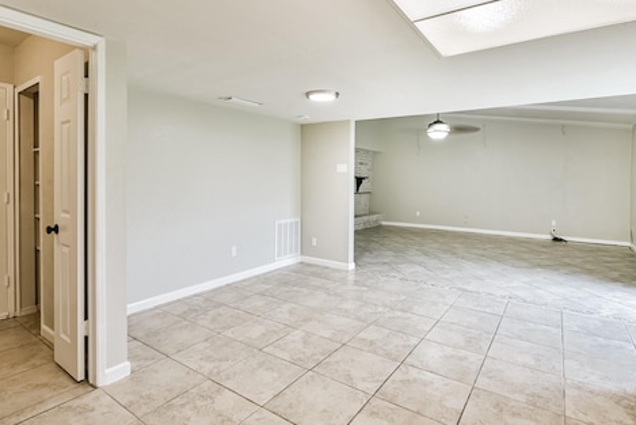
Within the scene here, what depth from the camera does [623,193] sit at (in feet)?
23.4

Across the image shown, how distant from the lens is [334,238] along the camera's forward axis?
206 inches

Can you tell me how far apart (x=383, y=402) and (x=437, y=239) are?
19.8 feet

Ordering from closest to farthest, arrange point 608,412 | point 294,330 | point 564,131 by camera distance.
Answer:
point 608,412 < point 294,330 < point 564,131

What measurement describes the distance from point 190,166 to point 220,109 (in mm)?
827

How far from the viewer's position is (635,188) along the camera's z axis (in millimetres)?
6566

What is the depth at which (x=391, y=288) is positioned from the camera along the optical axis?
14.3 feet

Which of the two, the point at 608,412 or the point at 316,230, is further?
the point at 316,230

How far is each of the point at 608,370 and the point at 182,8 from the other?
3.64m

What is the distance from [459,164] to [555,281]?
4.53 metres

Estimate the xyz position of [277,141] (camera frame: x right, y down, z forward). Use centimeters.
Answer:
(-61, -106, 494)

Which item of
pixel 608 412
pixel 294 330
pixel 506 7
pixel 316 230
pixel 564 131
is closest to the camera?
pixel 506 7

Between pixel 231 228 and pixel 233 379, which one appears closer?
pixel 233 379

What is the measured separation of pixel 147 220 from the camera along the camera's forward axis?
3.46 m

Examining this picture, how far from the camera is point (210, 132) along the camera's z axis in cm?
400

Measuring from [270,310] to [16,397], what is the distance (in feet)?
6.46

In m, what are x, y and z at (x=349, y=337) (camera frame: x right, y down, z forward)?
(0.26, 1.05, 3.03)

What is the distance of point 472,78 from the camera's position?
2.80 metres

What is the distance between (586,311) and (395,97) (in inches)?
118

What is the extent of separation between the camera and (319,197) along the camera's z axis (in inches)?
209

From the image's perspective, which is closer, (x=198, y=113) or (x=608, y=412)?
(x=608, y=412)

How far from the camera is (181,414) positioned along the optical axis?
2037 millimetres

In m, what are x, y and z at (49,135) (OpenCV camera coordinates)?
(-2.17, -0.63, 2.65)
